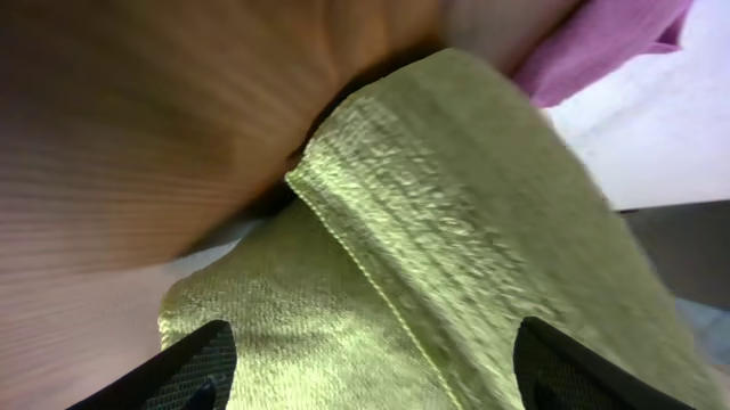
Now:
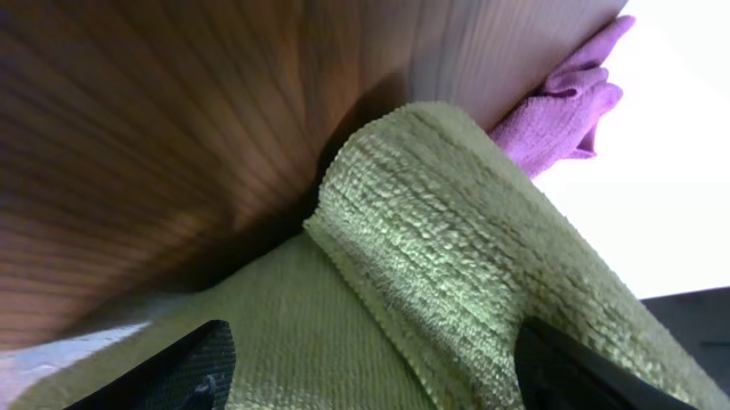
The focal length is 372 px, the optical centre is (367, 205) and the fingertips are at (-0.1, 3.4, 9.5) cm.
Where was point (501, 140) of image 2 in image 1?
[559, 44]
